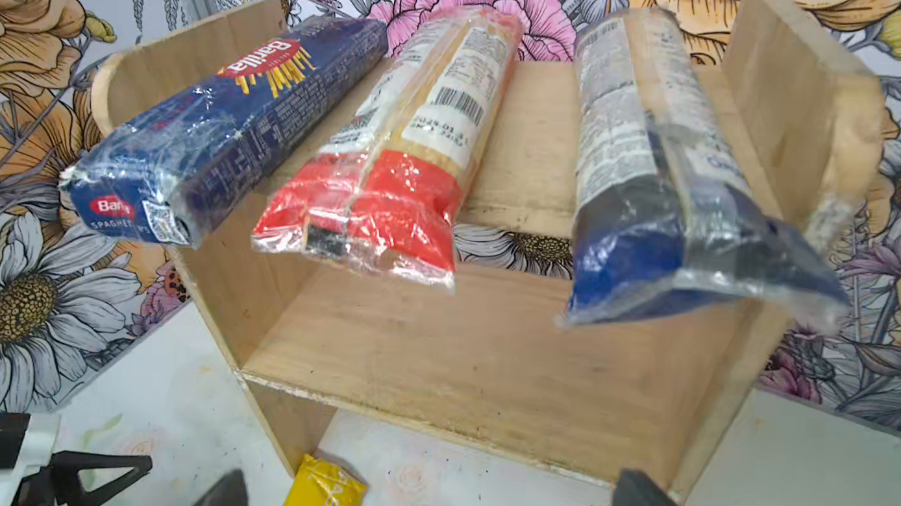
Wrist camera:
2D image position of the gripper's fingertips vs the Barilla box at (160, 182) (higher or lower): lower
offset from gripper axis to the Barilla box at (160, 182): left by 4.6 inches and up by 1.0 inches
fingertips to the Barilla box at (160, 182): 6.7 inches
